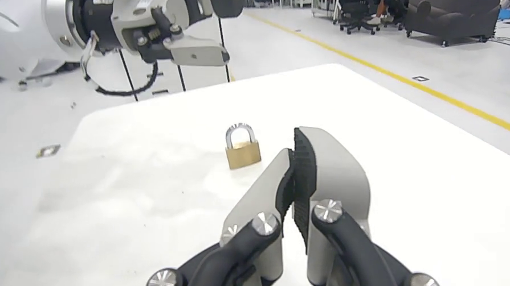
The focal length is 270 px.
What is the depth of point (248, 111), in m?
0.521
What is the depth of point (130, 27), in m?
0.237
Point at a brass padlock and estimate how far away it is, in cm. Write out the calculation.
Position in the image: (246, 153)
Edge pixels: (225, 149), (257, 141)
Span in the image = sqrt((257 - 225)^2 + (149 - 141)^2) = 33 px
Actual span ≈ 4.3 cm
Distance from the camera = focal length * actual span / span in the image = 270 * 4.3 / 33 = 35.2 cm
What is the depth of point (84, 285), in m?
0.237
